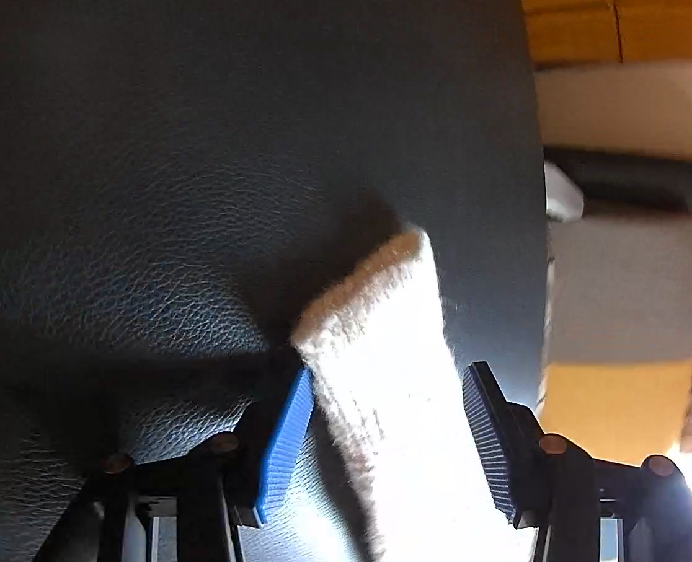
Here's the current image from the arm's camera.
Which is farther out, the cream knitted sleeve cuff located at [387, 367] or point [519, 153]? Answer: Point [519, 153]
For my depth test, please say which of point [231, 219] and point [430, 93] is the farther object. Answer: Point [430, 93]
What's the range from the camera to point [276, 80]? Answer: 11.0 cm
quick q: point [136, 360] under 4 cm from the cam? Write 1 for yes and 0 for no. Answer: 0
